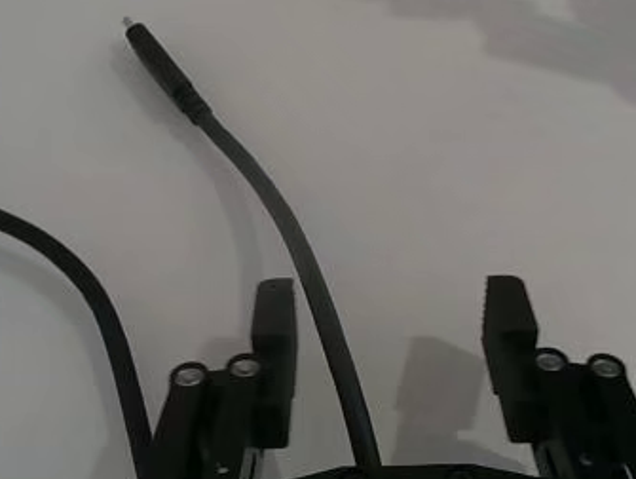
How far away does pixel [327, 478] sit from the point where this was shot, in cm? About 11.1 cm.
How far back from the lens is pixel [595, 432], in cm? About 13.3 cm.
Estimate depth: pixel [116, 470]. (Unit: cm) About 17.3 cm.
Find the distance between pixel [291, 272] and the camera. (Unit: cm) About 19.5 cm.
